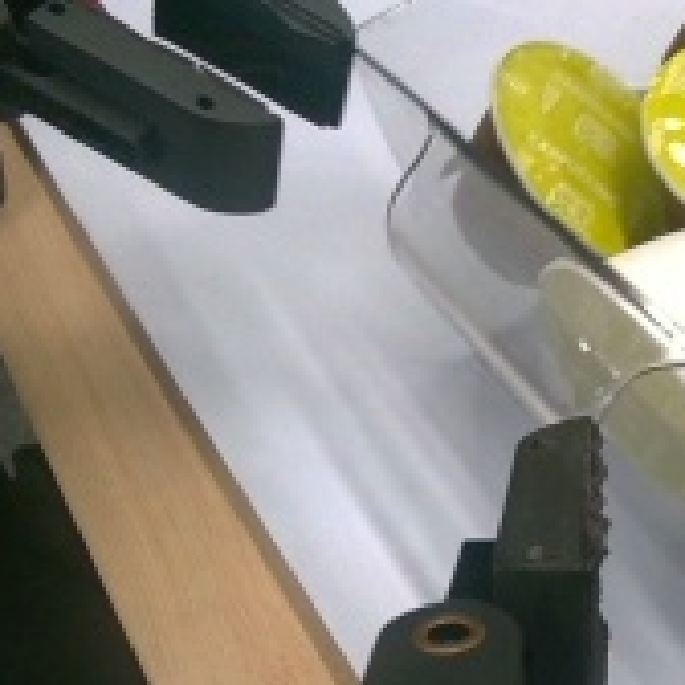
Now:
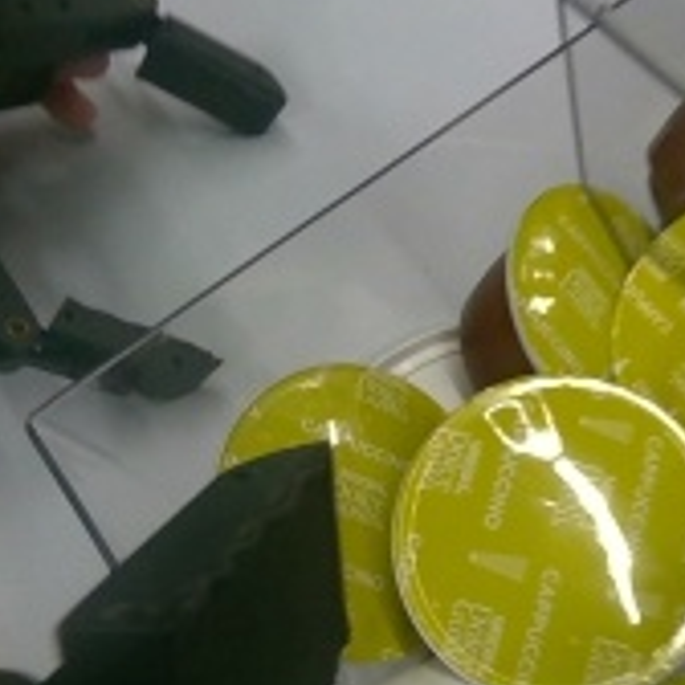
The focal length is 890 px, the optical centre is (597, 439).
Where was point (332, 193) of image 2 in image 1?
hidden
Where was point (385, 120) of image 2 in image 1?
hidden
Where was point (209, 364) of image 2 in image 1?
moved
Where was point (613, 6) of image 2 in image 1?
out of view
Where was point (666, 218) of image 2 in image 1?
out of view
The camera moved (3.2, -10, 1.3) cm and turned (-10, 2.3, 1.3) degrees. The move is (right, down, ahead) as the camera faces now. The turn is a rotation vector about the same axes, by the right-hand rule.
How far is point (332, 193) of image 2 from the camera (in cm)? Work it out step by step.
Match in image 1: hidden, so can't triangulate
Depth ≈ 28.0 cm
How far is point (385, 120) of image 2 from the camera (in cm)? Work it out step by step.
Match in image 1: hidden, so can't triangulate
Depth ≈ 29.1 cm
